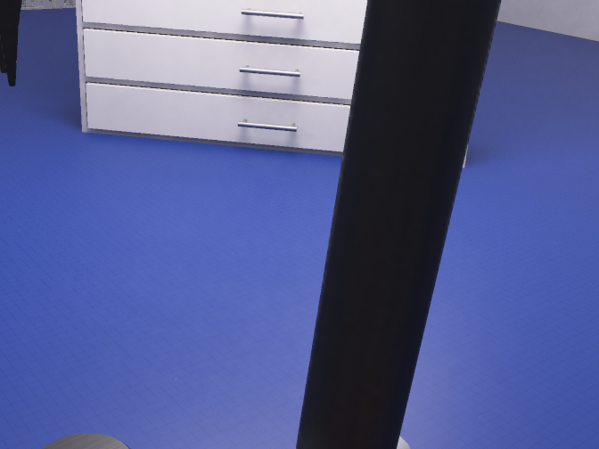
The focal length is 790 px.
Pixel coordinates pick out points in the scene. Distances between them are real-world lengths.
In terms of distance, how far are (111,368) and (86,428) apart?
0.111 m

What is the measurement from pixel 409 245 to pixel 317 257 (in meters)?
0.788

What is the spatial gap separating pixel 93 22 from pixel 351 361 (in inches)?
52.64

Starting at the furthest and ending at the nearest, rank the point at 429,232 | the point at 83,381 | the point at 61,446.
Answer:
the point at 83,381
the point at 61,446
the point at 429,232

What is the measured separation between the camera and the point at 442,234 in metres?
0.439

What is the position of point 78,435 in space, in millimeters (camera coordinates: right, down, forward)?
(-164, 157, 584)

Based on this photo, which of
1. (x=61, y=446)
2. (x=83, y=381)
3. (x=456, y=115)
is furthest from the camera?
(x=83, y=381)

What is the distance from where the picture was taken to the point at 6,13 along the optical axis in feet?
1.976

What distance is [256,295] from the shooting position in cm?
108.9

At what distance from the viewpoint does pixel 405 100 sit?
393 millimetres

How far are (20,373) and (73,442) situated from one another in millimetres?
344

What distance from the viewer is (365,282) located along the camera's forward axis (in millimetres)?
440

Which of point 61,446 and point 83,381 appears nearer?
point 61,446

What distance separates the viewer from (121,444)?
57.7 cm

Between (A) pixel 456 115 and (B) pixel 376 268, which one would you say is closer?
(A) pixel 456 115

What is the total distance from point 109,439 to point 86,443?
0.053ft

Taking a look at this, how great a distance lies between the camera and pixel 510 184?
1577 millimetres

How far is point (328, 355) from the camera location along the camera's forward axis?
47.3cm

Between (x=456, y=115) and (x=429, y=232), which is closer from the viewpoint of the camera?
(x=456, y=115)

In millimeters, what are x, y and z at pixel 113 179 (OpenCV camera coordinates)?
(-347, -84, 1468)

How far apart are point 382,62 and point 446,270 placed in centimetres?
84.0

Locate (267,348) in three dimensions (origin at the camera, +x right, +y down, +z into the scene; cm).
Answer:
(-3.9, 15.3, 96.6)

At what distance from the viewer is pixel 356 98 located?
0.417m
